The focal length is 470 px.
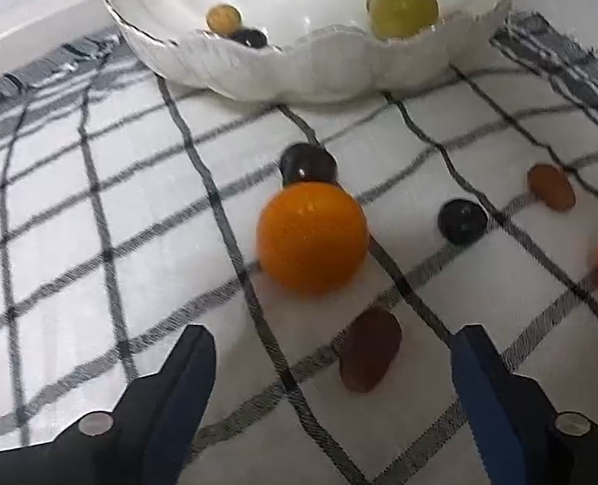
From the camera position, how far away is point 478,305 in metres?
0.18

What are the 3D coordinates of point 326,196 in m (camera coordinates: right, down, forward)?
(0.011, -0.018, 0.180)

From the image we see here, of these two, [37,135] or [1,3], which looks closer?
[37,135]

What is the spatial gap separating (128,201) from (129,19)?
135mm

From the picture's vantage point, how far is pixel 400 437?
14.8 centimetres

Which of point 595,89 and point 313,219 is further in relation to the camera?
point 595,89

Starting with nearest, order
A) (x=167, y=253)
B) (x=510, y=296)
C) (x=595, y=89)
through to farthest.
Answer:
(x=510, y=296) < (x=167, y=253) < (x=595, y=89)

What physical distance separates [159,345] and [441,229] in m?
0.13

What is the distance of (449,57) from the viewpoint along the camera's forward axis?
23.8cm

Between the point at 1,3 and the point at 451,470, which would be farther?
the point at 1,3

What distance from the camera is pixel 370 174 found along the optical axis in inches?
9.21

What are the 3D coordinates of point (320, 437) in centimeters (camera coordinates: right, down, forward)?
(0.6, 6.7, 15.1)

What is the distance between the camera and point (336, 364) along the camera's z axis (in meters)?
0.17

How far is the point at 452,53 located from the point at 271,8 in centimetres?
19.8

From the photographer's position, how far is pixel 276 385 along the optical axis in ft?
0.54

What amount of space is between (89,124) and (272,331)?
0.682ft

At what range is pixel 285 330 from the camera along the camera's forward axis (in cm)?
18.1

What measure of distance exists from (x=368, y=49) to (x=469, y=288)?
118 millimetres

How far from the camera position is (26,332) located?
18.9 cm

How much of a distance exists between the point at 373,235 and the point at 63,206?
171mm

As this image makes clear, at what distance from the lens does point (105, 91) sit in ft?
1.05

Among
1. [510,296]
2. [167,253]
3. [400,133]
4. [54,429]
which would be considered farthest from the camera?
[400,133]

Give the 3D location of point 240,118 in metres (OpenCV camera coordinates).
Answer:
(-0.036, -0.075, 0.277)
